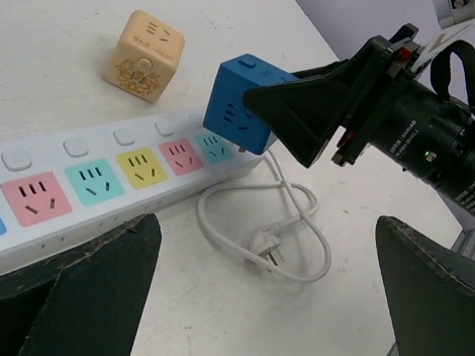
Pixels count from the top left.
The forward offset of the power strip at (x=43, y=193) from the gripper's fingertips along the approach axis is 8cm.
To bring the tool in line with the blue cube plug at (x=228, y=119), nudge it left.
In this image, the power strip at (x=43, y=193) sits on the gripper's left.
